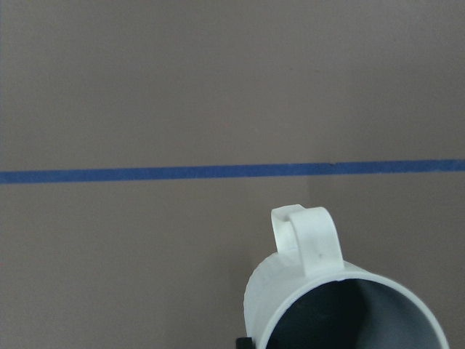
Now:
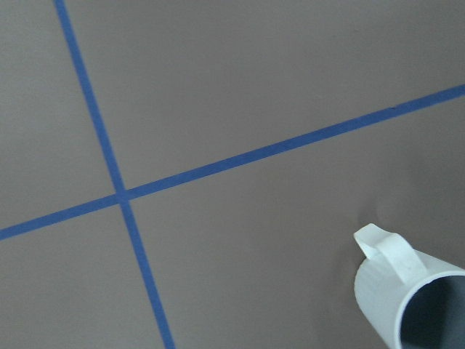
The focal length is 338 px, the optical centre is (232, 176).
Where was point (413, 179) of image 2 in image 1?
hidden
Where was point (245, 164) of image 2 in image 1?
[149, 181]
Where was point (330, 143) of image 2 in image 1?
[251, 184]
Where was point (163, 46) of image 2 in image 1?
[93, 19]
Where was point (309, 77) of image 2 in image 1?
[248, 103]
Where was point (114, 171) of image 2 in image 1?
out of view
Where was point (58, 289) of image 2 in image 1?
out of view
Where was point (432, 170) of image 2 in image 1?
[355, 246]
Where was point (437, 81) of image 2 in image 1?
[387, 148]
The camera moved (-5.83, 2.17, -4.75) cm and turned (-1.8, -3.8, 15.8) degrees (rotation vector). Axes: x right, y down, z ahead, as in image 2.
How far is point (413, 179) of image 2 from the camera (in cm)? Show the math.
In image 1: hidden, so can't triangulate
Estimated depth ≈ 30.7 cm
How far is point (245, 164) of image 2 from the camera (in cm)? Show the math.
In image 1: (149, 181)
Lens distortion: small
With the camera's turn undone = (149, 181) rotated by (1.8, 3.8, -15.8) degrees = (175, 190)
Disparity in x = 175 - 245 = -70 px
Pixels from centre = 175 - 232 = -57 px
Depth = (focal length · move right - pixels from centre · move ahead) / disparity = (338 · (-5.83) - (-57) · (-4.75)) / (-70) = (-1970.54 - 270.75) / (-70) = -2241.29 / (-70) = 32.0 cm
